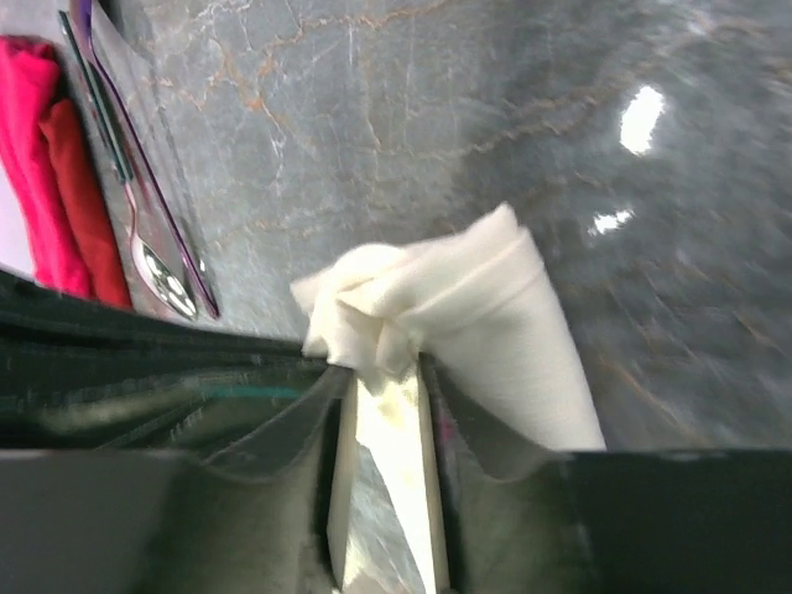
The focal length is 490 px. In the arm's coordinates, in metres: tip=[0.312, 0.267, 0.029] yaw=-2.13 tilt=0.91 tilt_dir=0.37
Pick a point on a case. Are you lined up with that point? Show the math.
Case: pixel (520, 348)
Where the gripper would land if it went straight down: (387, 365)
Offset right in the image: about 0.039 m
Offset up in the image: about 0.016 m
Image right, in the arm's axes = (cos(yaw), sin(yaw)) = (cos(-2.13), sin(-2.13)) = (-0.531, -0.848)
Image up, in the arm's axes = (-sin(yaw), cos(yaw)) = (0.848, -0.531)
Move = offset right * image right + offset up * image up = 0.039 * (-0.531, -0.848) + 0.016 * (0.848, -0.531) = (-0.007, -0.042) m
Target = tip + move = (0.312, 0.267) + (-0.007, -0.042) = (0.305, 0.225) m
Distance to move = sqrt((-0.007)^2 + (-0.042)^2) = 0.043 m
Lined up (within 0.02 m)? 0.043 >= 0.02, so no
